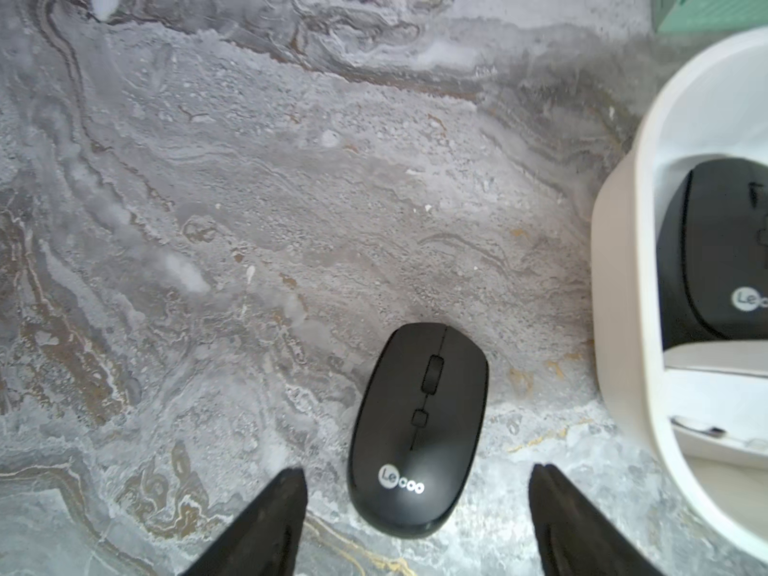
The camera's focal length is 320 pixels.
Input: Can you tell how far the black mouse located at (424, 402) is from the camera? [centimeters]
Output: I'd estimate 14.6 centimeters.
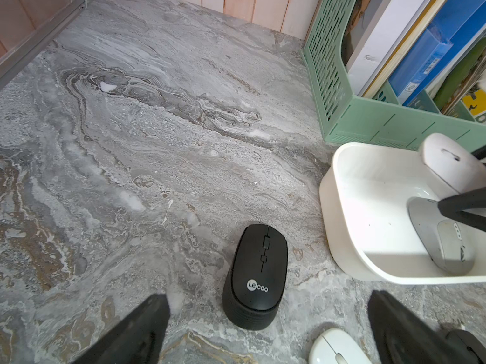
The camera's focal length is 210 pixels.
Input: Can you tell how far the grey mouse located at (446, 238) is from the camera? [centimeters]
Output: I'd estimate 28.2 centimeters.
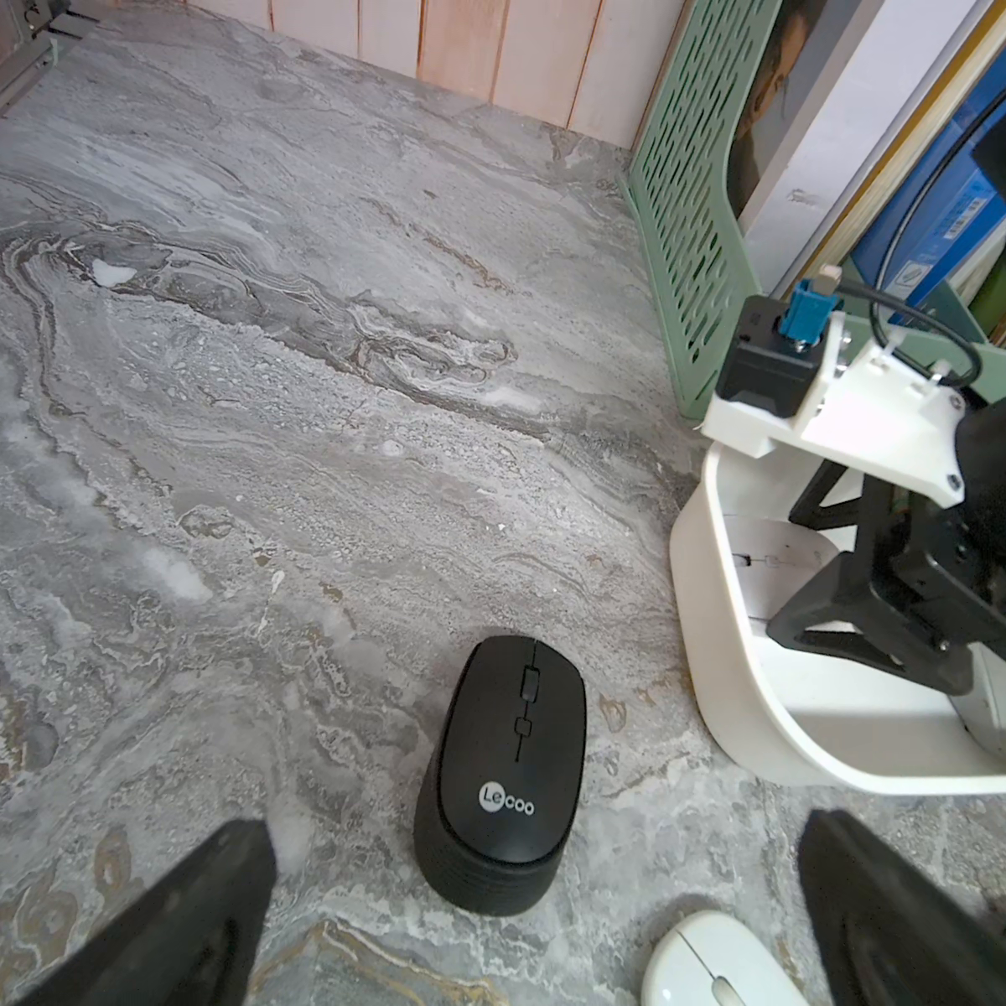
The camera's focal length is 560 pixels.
Input: Can you tell how far the black mouse located at (496, 805) is from the camera? [centimeters]
Output: I'd estimate 19.7 centimeters.
